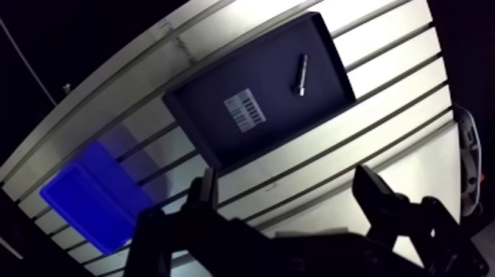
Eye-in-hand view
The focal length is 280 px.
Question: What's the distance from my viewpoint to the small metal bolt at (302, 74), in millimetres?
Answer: 333 millimetres

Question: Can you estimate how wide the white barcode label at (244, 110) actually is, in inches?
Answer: 1.4 inches

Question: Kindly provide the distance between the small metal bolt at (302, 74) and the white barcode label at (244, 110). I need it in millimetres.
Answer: 87 millimetres

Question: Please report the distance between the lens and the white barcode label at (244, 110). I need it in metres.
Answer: 0.361 metres

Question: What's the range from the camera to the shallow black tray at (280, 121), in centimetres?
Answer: 36.9 centimetres

